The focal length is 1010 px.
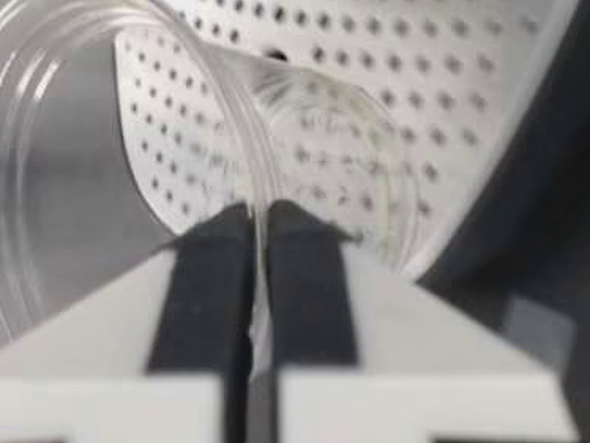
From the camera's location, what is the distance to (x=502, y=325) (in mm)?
269

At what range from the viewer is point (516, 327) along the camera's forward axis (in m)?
0.265

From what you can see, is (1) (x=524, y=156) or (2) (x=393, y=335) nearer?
(2) (x=393, y=335)

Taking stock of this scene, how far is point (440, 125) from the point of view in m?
0.245

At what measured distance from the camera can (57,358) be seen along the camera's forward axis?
0.246ft

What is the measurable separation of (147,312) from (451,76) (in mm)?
170

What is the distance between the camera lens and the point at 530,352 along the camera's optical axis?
26.2 cm

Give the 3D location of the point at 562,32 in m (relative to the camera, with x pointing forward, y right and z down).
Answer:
(0.224, 0.058, -0.041)

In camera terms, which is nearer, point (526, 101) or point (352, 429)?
point (352, 429)

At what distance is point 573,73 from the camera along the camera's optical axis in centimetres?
23.2

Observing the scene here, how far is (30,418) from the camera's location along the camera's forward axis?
0.218ft

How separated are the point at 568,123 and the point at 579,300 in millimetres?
45

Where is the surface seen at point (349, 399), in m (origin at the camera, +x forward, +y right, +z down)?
(0.069, 0.004, 0.012)

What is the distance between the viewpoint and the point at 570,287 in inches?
10.03

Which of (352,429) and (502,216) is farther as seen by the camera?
(502,216)

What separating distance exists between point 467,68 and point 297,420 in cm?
18.4

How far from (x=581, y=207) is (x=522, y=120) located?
0.034 m

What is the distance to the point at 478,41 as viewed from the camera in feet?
0.777

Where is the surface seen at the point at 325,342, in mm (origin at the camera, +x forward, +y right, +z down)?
(77, 2, 9)

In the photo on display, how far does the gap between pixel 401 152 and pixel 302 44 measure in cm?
5.0

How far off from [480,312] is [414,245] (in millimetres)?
38
